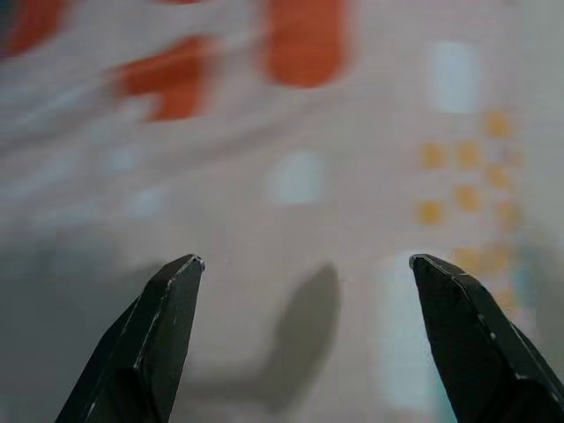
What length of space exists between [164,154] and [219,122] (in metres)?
0.028

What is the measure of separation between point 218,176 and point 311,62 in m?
0.066

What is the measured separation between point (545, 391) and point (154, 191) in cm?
14.0

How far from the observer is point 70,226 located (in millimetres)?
147

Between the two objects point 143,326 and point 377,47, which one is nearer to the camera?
point 143,326

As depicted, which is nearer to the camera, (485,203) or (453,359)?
(453,359)

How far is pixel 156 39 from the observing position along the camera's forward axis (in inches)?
6.45

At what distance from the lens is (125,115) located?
16.0 centimetres

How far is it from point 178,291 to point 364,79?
0.389 feet

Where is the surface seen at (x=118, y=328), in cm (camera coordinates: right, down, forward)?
(-3.4, 2.5, 7.5)

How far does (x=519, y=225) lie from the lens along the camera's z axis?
0.158 m

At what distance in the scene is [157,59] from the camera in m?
0.162

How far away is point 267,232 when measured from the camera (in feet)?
0.478

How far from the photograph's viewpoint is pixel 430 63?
160 millimetres

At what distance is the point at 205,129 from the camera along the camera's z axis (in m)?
0.158

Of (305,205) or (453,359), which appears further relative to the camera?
(305,205)

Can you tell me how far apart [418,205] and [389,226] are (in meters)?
0.016

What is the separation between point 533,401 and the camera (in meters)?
0.064

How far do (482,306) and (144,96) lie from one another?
0.500 ft

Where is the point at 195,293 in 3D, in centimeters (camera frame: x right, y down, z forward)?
(-2.6, 2.5, 10.7)

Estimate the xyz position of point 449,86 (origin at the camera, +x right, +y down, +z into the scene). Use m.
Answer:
(0.076, -0.056, 0.161)
